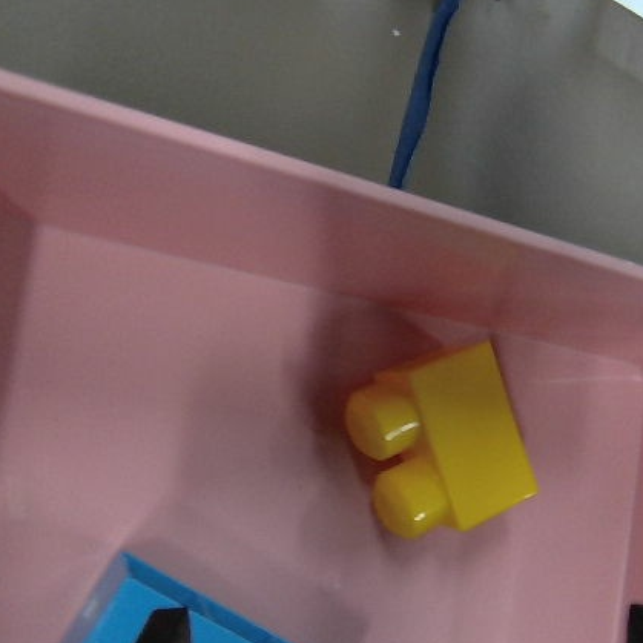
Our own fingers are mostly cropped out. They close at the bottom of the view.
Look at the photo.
Input: Relative to my fingertips, how far to the side is the yellow two-stud block?
Output: 1.8 cm right
Input: How deep is the yellow two-stud block relative to the fingertips, in the gripper's pointing direction?
1: 7.1 cm
2: 11.4 cm
3: 18.5 cm
4: 30.0 cm
Output: 2
Input: vertical distance from gripper axis to the yellow two-stud block (gripper frame)?
1: 2.6 cm up
2: 2.6 cm down
Output: 1
